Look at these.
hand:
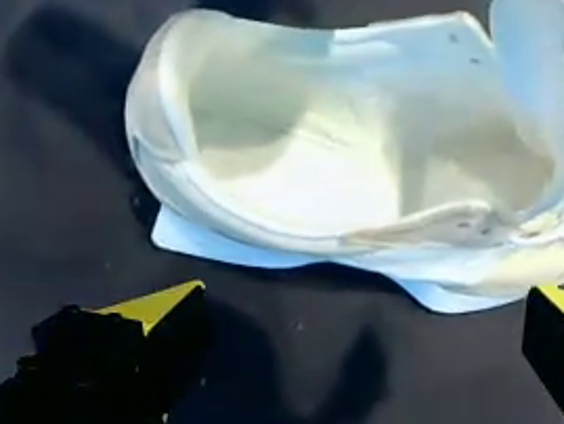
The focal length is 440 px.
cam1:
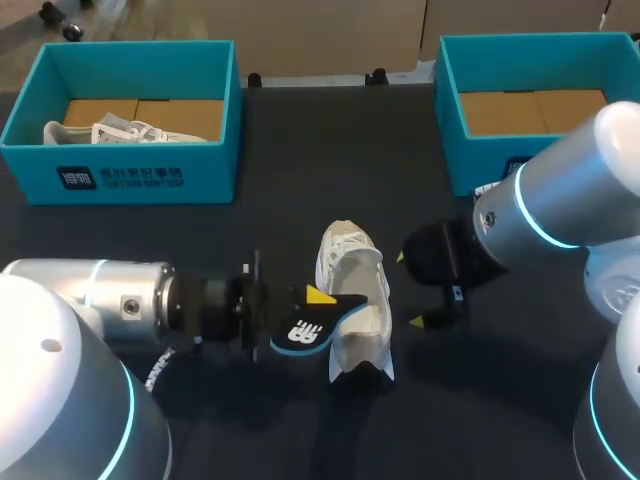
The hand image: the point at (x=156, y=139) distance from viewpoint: 5.4 inches
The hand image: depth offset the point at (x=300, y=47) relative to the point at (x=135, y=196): -2.6 inches
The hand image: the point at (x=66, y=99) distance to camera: 9.3 inches
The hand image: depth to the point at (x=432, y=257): 6.8 inches
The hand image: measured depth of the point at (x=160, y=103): 4.8 inches
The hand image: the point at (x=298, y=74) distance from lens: 6.9 inches
